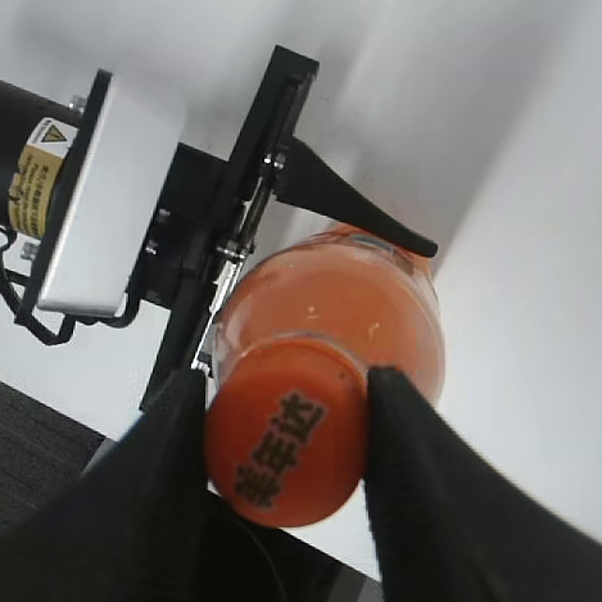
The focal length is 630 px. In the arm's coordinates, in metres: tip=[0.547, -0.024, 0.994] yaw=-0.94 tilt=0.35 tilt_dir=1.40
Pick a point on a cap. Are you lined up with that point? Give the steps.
Cap: at (281, 448)
Where the gripper would land: (289, 418)
Offset right in the image ≈ 0.003 m
Offset up in the image ≈ 0.002 m
Image right, in the arm's axes = (cos(yaw), sin(yaw)) = (cos(-0.94), sin(-0.94)) = (0.590, -0.808)
Image up, in the arm's axes = (-sin(yaw), cos(yaw)) = (0.808, 0.590)
Move = offset right × image right + offset up × image up = 0.003 × (0.590, -0.808) + 0.002 × (0.808, 0.590) = (0.003, -0.001) m
New position = tip + move = (0.547, -0.024) + (0.003, -0.001) = (0.550, -0.025) m
Distance to move = √(0.003² + (-0.001)²) = 0.003 m
Lined up (within 0.02 m)? 0.003 < 0.02, so yes
